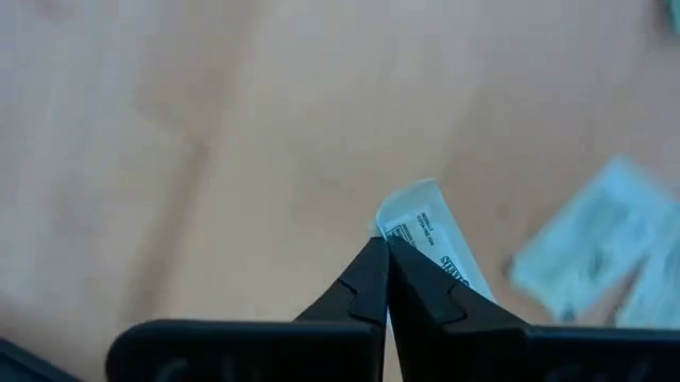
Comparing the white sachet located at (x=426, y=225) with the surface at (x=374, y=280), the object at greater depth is the white sachet located at (x=426, y=225).
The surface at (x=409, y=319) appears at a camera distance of 0.073 metres.
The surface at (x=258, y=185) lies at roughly 0.157 metres from the camera.
